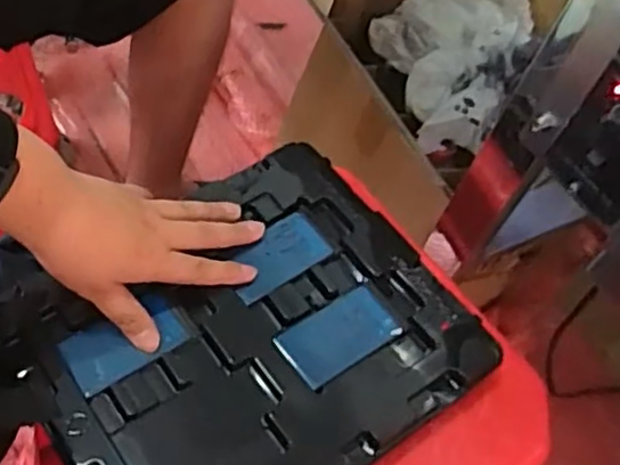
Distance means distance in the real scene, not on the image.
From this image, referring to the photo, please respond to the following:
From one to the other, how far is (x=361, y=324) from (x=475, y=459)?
0.11 meters

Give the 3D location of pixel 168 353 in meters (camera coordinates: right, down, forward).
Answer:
(-0.092, 0.078, 0.448)

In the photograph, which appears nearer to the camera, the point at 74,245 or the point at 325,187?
the point at 74,245

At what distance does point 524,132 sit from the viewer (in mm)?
498

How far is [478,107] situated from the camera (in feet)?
2.90

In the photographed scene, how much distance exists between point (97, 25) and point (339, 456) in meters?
0.53

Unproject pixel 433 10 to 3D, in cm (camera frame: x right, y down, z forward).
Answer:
(15.3, -28.5, 96.8)

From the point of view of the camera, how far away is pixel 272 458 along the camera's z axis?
1.414ft

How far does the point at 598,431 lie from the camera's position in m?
1.01

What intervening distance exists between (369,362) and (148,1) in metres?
0.50

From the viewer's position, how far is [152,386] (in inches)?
17.26

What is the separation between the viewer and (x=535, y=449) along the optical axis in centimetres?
50.0

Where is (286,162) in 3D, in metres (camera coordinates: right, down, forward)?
(-0.020, -0.054, 0.553)

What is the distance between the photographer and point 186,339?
459 millimetres

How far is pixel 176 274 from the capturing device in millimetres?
449

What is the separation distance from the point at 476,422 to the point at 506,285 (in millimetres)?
502

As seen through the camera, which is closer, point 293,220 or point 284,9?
point 293,220

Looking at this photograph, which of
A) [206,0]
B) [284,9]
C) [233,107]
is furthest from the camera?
[284,9]

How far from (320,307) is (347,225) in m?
0.07

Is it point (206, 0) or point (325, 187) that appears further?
point (206, 0)

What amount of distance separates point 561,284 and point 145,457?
0.76 meters

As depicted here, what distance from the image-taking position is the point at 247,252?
1.637 ft

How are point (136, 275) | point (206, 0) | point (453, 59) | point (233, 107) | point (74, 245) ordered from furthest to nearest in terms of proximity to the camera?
point (233, 107)
point (453, 59)
point (206, 0)
point (136, 275)
point (74, 245)
